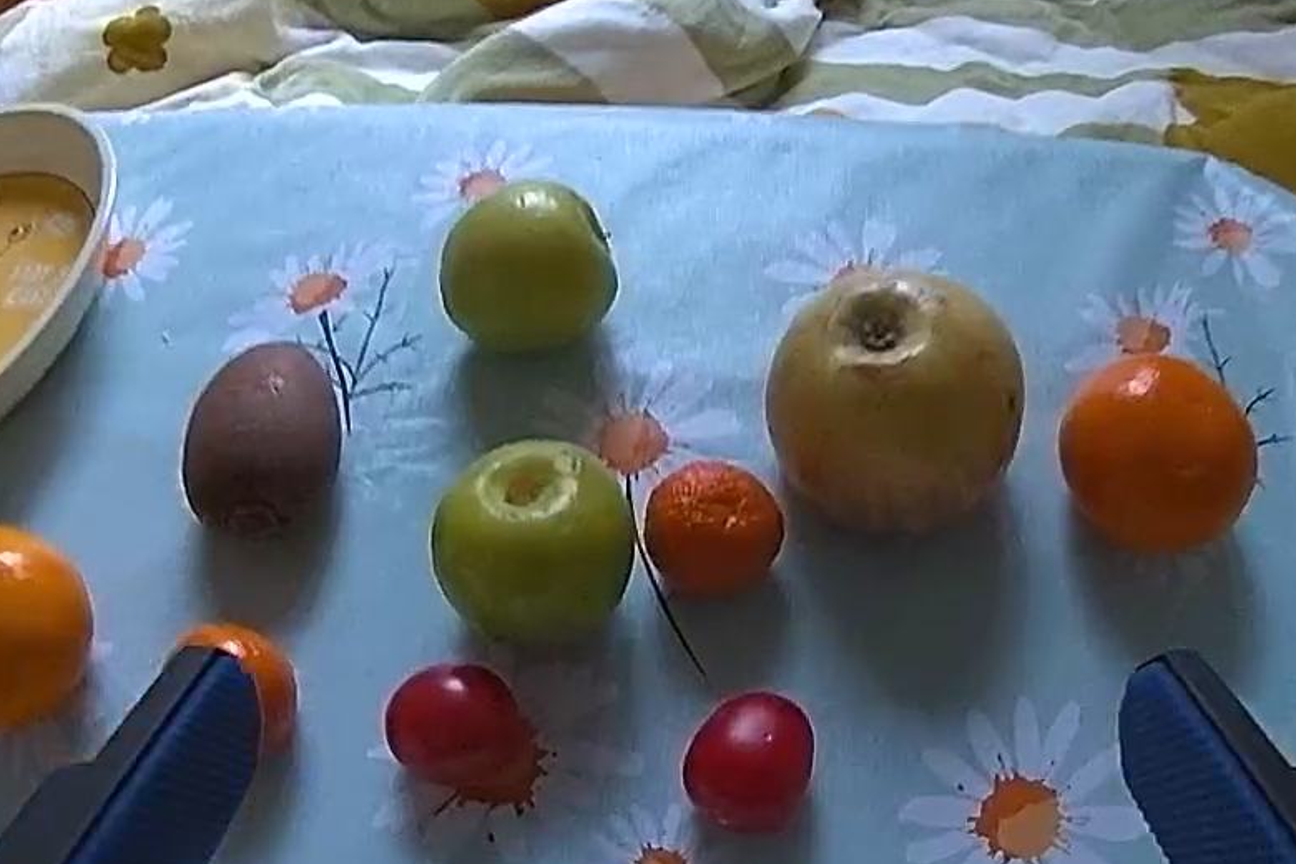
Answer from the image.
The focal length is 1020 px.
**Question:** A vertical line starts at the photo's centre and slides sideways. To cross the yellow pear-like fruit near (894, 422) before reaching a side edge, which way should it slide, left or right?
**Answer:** right

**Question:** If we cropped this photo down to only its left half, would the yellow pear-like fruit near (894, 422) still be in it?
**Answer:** no

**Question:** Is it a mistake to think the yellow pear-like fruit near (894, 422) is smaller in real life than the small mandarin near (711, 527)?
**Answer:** yes

